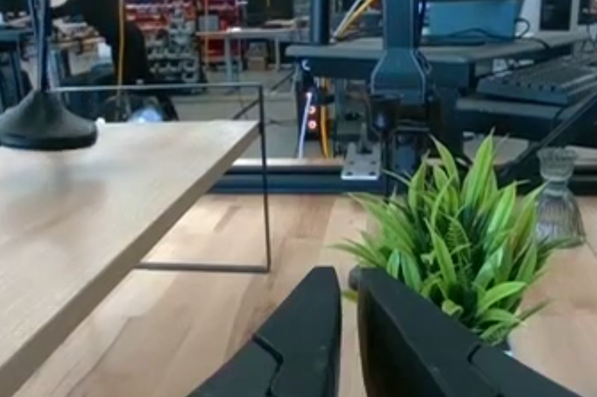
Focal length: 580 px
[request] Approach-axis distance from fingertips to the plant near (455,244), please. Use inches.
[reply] 6.5 inches
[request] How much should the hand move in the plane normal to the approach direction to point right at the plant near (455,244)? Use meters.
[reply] Right by 0.069 meters, down by 0.068 meters
